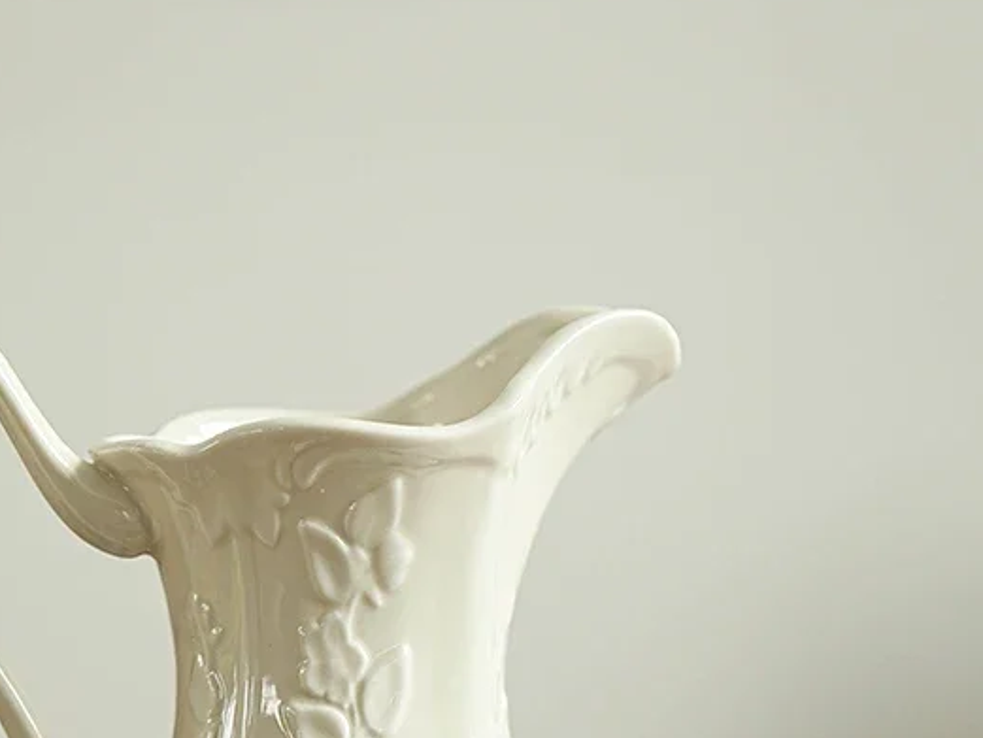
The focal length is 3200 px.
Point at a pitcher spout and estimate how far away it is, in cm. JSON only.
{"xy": [548, 376], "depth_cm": 71.2}
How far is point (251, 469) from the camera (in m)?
0.70
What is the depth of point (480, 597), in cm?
72.6
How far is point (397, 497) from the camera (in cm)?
70.4
